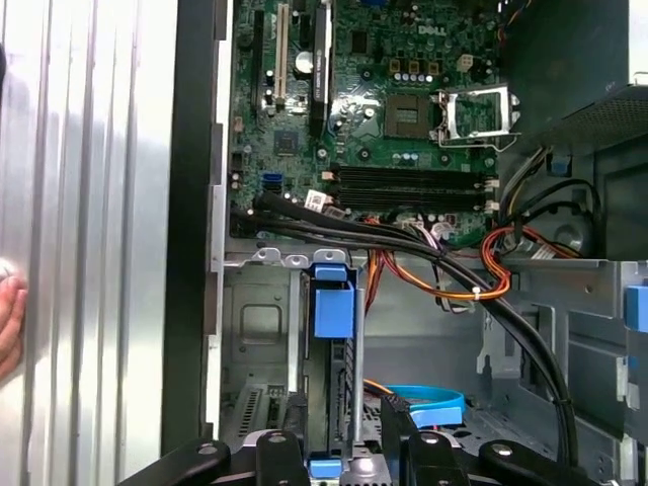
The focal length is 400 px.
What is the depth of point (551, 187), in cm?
35.5
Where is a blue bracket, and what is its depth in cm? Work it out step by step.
Pixel: (334, 303)
Edges: (334, 265), (334, 338)
Size in pixels = 338 - 265 = 73 px
Actual size ≈ 4.0 cm
Distance = focal length × actual size / size in pixels = 400 × 4.0 / 73 = 21.9 cm
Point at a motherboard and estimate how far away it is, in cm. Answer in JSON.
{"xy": [366, 146], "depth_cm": 36.5}
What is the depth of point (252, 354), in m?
0.364
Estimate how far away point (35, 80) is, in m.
0.361
